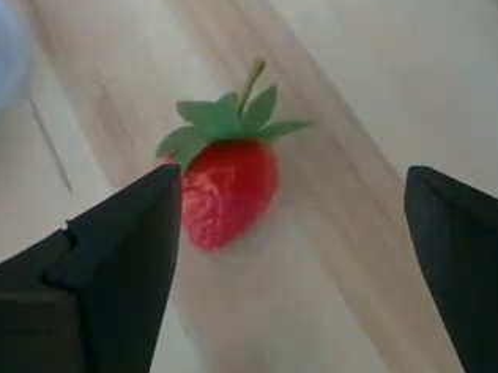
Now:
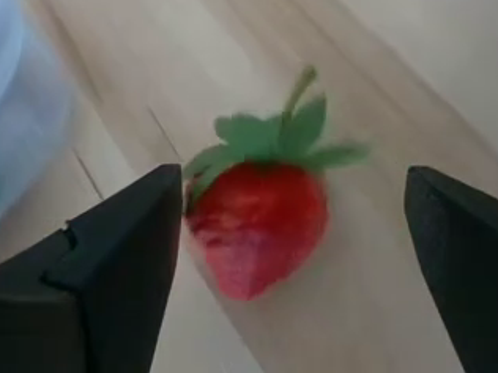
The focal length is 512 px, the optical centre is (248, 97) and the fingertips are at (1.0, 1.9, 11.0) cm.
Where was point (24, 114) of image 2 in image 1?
out of view
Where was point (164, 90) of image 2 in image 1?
[112, 55]
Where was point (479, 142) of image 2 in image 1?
[358, 123]
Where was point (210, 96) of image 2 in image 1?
[151, 66]
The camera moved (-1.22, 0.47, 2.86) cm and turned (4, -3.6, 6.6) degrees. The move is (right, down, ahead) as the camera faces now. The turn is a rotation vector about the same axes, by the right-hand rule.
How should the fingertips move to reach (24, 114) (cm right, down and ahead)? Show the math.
Match in image 1: out of view, so can't triangulate
Depth by eye ≈ 13.5 cm
Right of the camera = (x - centre x) * depth / focal length = (24 - 248) * 13.5 / 512 = -5.9 cm
Down from the camera = (y - centre y) * depth / focal length = (114 - 97) * 13.5 / 512 = 0.4 cm
Offset = (right, down, depth) - fingertips = (-5.9, 0.4, 13.5) - (1.0, 1.9, 11.0) = (-6.9, -1.5, 2.5) cm
Between the fingers? no
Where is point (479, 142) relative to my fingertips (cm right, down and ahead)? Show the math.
Match in image 1: (358, 123)
Lens distortion: small
Without the rotation = (358, 123) rotated by (-4, 3.6, -6.6) degrees = (397, 145)
Disparity in x = 397 - 479 = -82 px
Pixels from centre = 397 - 248 = 149 px
Depth = (focal length * move right - pixels from centre * move ahead) / disparity = (512 * (-1.22) - 149 * 2.86) / (-82) = (-624.64 - 426.14) / (-82) = -1050.78 / (-82) = 12.8 cm
Right of the camera = (x - centre x) * depth / focal length = (479 - 248) * 12.8 / 512 = 5.8 cm
Down from the camera = (y - centre y) * depth / focal length = (142 - 97) * 12.8 / 512 = 1.1 cm
Offset = (right, down, depth) - fingertips = (5.8, 1.1, 12.8) - (1.0, 1.9, 11.0) = (4.8, -0.8, 1.8) cm
Between the fingers? no
